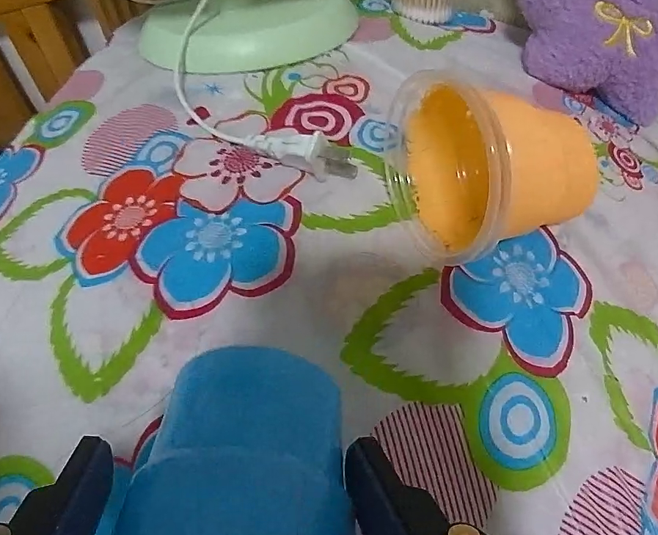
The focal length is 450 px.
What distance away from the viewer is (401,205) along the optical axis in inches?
8.42

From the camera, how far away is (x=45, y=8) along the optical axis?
0.39 m

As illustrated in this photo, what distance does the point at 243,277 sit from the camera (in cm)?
18.9

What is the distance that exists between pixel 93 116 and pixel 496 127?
24.7 centimetres

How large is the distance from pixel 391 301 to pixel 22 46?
571 millimetres

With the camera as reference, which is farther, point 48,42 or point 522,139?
point 48,42

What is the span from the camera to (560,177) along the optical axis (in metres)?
0.16

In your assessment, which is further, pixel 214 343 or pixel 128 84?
pixel 128 84

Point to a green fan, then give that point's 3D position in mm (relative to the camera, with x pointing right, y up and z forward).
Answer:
(248, 17), at (-48, 182, 288)

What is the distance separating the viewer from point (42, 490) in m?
0.07

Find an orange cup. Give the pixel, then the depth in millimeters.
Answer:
(496, 161), 145 millimeters

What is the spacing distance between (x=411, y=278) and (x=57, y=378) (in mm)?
157

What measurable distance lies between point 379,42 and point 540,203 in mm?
207

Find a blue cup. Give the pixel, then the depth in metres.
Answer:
(248, 489), 0.083 metres

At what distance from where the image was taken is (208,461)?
0.289 ft

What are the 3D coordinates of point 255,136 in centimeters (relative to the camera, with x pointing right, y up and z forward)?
(-3.5, 6.7, 22.3)

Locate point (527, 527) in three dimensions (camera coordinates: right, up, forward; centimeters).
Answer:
(7.8, -8.8, 13.4)

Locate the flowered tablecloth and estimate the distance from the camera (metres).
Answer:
[306, 305], 0.182 metres

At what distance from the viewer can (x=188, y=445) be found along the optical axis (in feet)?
0.32

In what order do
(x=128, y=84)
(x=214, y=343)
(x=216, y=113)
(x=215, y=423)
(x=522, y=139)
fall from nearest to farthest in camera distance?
(x=215, y=423), (x=522, y=139), (x=214, y=343), (x=216, y=113), (x=128, y=84)

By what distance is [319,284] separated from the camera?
7.40 inches
